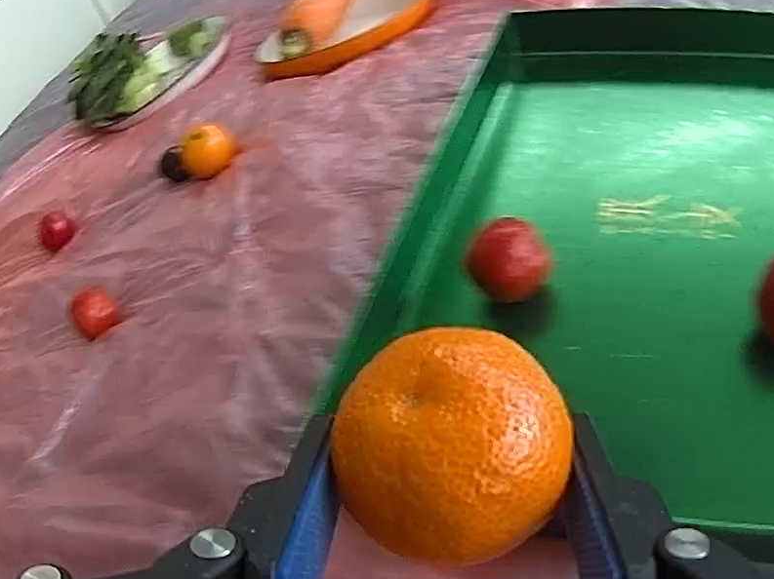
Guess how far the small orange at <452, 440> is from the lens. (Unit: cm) 9.1 centimeters
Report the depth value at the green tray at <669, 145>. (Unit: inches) 11.2 inches
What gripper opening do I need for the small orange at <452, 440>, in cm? 4.1 centimeters
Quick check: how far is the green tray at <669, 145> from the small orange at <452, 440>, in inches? 9.5 inches
